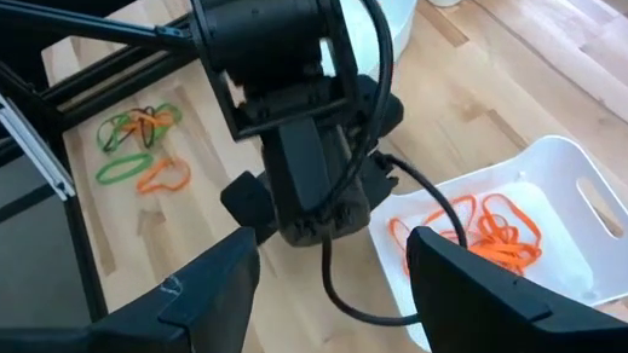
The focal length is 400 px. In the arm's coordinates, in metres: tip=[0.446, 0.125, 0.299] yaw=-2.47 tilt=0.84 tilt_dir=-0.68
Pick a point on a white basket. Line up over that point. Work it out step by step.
White basket: at (595, 266)
Where the gripper would land: (387, 337)
Offset right in the image ≈ 0.195 m
Offset up in the image ≈ 0.057 m
Image right, in the arm's axes = (cos(yaw), sin(yaw)) = (cos(-2.47), sin(-2.47)) = (-0.783, -0.622)
Image up, in the arm's axes = (-sin(yaw), cos(yaw)) = (0.622, -0.783)
Move = offset right × image right + offset up × image up = 0.195 × (-0.783, -0.622) + 0.057 × (0.622, -0.783) = (-0.117, -0.166) m
Target = tip + move = (0.446, 0.125) + (-0.117, -0.166) = (0.329, -0.041) m
Distance to move = √((-0.117)² + (-0.166)²) = 0.203 m
Already lined up (within 0.02 m)? 0.203 ≥ 0.02, so no
